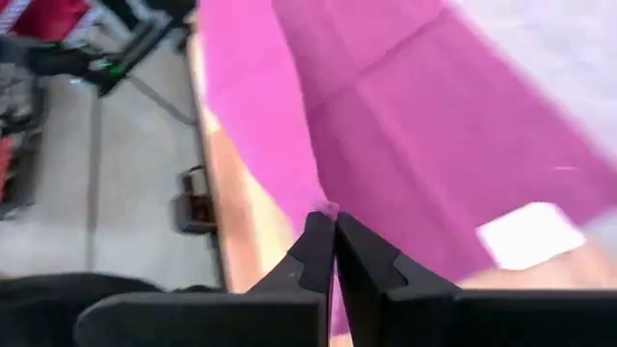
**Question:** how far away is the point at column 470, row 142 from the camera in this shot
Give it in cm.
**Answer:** 27.1

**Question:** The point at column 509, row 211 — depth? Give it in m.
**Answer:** 0.242

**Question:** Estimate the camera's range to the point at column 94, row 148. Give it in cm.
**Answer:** 239.9

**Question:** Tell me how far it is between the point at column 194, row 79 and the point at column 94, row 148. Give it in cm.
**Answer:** 235.1

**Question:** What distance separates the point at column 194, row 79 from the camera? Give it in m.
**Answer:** 0.537

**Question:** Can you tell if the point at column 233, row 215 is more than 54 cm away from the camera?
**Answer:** no

